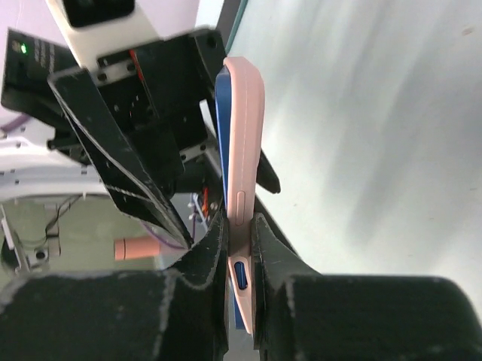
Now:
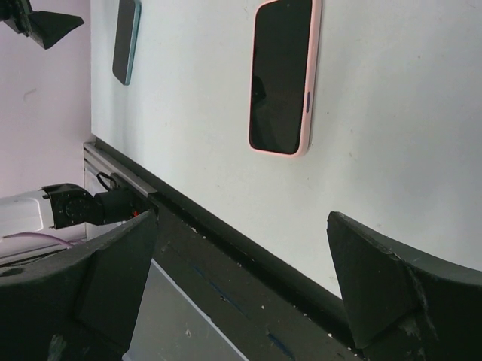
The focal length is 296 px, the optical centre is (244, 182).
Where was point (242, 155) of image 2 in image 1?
[331, 185]
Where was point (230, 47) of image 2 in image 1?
[354, 48]
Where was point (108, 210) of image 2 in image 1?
[180, 182]
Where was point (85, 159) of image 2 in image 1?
hidden
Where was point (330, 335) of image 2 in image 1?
out of view
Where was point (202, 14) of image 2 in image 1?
out of view
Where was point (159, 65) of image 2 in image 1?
[262, 42]
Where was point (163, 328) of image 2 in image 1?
hidden
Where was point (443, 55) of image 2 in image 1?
out of view
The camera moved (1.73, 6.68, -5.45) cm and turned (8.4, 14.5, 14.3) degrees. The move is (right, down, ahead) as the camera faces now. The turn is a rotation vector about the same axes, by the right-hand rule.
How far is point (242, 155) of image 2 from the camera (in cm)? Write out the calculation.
In image 1: (331, 185)
Lens distortion: small
Corrected for the turn = (331, 185) rotated by (-8.4, -14.5, -14.3) degrees = (258, 216)
Disparity in y = 216 − 155 = 61 px
Pixels from centre = 216 − 182 = 34 px
Depth = (focal length × move down − pixels from centre × move ahead) / disparity = (296 × 6.68 − 34 × (-5.45)) / 61 = (1977.28 − (-185.3)) / 61 = 2162.58 / 61 = 35.5 cm
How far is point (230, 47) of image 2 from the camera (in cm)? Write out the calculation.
In image 1: (354, 48)
Lens distortion: small
Corrected for the turn = (354, 48) rotated by (-8.4, -14.5, -14.3) degrees = (244, 90)
Disparity in y = 90 − 47 = 43 px
Pixels from centre = 90 − 182 = -92 px
Depth = (focal length × move down − pixels from centre × move ahead) / disparity = (296 × 6.68 − (-92) × (-5.45)) / 43 = (1977.28 − 501.4) / 43 = 1475.88 / 43 = 34.3 cm
